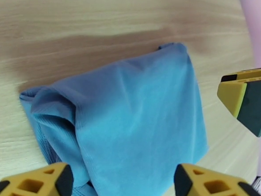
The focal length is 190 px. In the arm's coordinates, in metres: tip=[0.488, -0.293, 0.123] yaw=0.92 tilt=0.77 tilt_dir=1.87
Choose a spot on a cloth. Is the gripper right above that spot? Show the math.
Cloth: at (131, 120)
Where the gripper would land: (87, 150)
Offset right in the picture ≈ 0.044 m
Offset up in the picture ≈ 0.023 m
Picture right, in the arm's axes = (cos(yaw), sin(yaw)) = (cos(0.92), sin(0.92)) = (0.606, 0.796)
Picture up, in the arm's axes = (-sin(yaw), cos(yaw)) = (-0.796, 0.606)
Move = offset right × picture right + offset up × picture up = 0.044 × (0.606, 0.796) + 0.023 × (-0.796, 0.606) = (0.008, 0.049) m
Target = tip + move = (0.488, -0.293) + (0.008, 0.049) = (0.496, -0.244) m
Length of the move = √(0.008² + 0.049²) = 0.050 m
Lined up (within 0.02 m)? 0.050 ≥ 0.02, so no
